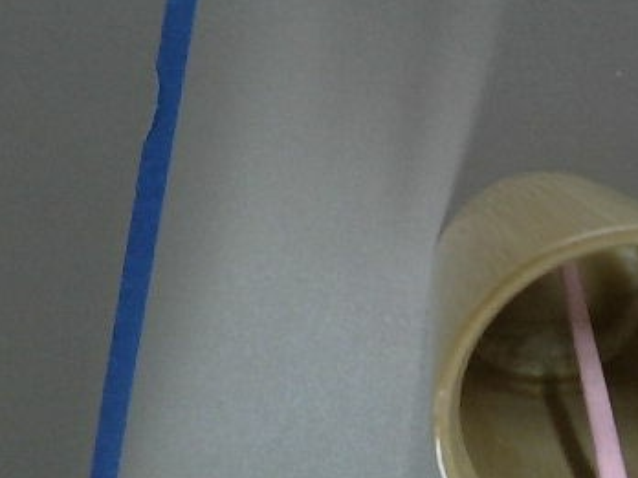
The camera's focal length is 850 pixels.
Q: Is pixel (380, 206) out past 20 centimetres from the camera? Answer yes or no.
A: yes
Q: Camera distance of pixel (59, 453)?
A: 32.6 centimetres
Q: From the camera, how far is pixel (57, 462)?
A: 32.7 centimetres
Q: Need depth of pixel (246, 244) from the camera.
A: 30.4 centimetres
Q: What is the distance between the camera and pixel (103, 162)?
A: 30.5 centimetres
